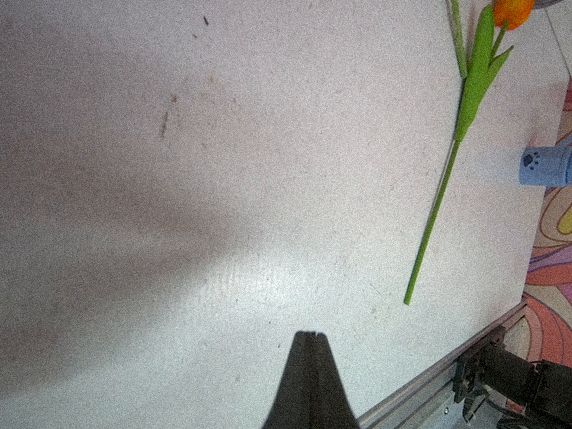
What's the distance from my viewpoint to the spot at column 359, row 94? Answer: 15.6 cm.
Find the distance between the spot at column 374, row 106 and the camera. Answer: 16.4 cm.
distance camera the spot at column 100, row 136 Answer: 9.5 cm.
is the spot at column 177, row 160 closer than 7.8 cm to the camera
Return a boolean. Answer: False
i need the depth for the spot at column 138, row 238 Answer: 10.7 cm.
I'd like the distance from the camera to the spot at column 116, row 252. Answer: 10.4 cm.
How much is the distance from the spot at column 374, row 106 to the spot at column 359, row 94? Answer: 1.6 cm.
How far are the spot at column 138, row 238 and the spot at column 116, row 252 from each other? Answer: 0.9 cm.
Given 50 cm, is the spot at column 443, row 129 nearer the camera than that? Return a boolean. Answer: True
